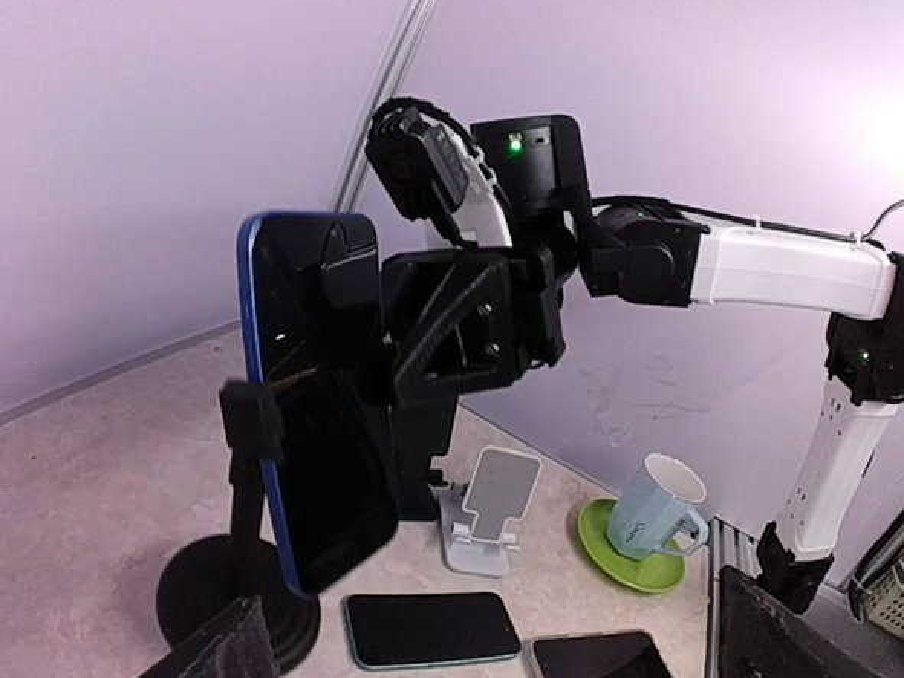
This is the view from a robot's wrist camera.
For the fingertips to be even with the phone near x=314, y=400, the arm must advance 4.0 in.
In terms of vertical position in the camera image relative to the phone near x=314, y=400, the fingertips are further down.
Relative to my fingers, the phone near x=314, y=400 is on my left.
